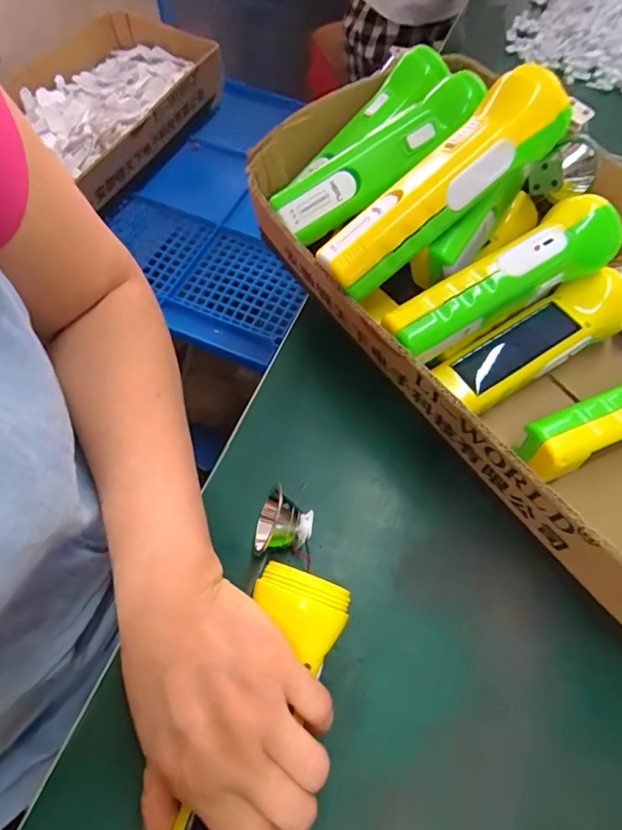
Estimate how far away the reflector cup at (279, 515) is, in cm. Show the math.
Endpoints: (278, 484), (278, 550)
Physical size ~ 4.0 cm
Apparent size = 550 - 484 = 66 px
Focal length ~ 470 px
Distance = focal length * physical size / apparent size = 470 * 4.0 / 66 = 28.5 cm
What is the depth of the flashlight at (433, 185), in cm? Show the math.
Endpoints: (342, 289), (560, 81)
Physical size ~ 18.3 cm
Apparent size = sqrt((560 - 342)**2 + (289 - 81)**2) = 301 px
Distance = focal length * physical size / apparent size = 470 * 18.3 / 301 = 28.6 cm
